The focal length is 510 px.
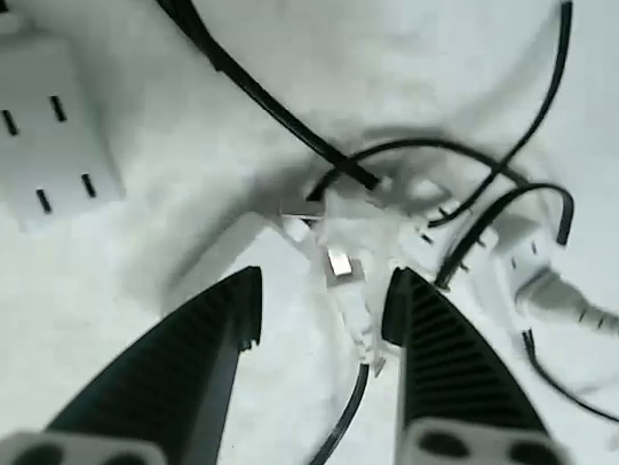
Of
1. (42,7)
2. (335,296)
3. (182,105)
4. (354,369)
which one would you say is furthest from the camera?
(354,369)

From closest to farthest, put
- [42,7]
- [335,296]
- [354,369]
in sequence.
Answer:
[42,7], [335,296], [354,369]

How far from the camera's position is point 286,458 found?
0.728 ft

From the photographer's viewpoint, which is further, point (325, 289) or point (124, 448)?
point (325, 289)

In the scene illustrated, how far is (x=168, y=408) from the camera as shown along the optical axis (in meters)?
0.09

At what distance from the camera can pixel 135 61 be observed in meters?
0.16

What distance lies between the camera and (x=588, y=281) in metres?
0.28

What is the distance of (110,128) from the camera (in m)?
0.16

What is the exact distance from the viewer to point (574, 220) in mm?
265

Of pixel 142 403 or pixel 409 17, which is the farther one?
pixel 409 17

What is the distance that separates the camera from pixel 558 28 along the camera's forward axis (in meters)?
0.23

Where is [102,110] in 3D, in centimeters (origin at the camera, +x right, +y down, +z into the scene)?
(-6.3, -3.7, 15.6)

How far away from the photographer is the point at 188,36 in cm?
16.0

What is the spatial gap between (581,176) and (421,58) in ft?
0.38

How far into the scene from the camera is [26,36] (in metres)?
0.14

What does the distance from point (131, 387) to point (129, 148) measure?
0.09 meters

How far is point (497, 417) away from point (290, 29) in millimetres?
138

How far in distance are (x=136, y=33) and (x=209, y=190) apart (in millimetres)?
54

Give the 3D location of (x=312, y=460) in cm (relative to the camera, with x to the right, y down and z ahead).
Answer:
(0.1, 9.9, 22.7)

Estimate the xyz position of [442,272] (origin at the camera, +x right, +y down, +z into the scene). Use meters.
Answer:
(0.053, 0.016, 0.209)

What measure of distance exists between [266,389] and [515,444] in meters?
0.14

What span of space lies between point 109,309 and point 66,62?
80 millimetres

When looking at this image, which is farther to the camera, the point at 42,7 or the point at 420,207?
the point at 420,207
